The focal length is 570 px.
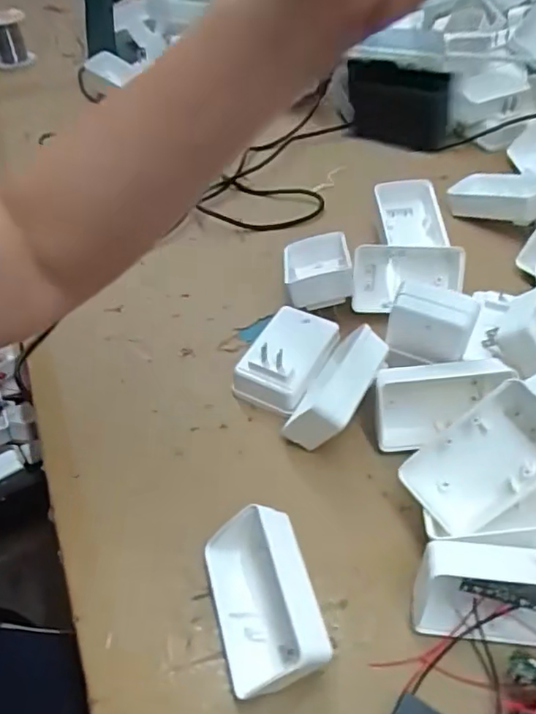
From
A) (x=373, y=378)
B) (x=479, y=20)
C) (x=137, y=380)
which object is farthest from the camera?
(x=479, y=20)

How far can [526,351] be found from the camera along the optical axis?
15.73 inches

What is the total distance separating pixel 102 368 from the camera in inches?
18.08

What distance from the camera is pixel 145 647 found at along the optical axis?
0.32 m

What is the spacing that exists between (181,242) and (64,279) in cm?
27.1

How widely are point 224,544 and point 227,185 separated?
43.6 cm

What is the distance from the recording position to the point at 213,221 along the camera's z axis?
59.9 cm

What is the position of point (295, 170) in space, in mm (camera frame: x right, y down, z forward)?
(29, -208, 660)

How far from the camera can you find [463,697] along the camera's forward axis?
0.30 m

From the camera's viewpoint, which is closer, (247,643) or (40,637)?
(247,643)

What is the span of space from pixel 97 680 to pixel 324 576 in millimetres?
144

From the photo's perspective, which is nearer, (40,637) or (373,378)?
(373,378)

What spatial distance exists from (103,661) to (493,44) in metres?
0.79

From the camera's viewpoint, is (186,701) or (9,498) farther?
(9,498)

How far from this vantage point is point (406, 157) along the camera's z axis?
2.187 feet

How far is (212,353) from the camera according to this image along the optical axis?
1.574 ft

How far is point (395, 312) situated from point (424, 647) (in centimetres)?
21.0

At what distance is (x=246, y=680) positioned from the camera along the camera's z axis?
29.3 centimetres

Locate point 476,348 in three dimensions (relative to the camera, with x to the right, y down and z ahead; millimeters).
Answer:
(158, -5, 448)

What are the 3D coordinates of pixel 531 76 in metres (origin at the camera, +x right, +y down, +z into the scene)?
(0.310, -0.331, 0.723)

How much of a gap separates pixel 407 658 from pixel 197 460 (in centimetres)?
18.4

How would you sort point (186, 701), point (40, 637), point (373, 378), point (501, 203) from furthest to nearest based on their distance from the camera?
point (501, 203) → point (40, 637) → point (373, 378) → point (186, 701)

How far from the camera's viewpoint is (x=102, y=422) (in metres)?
0.42
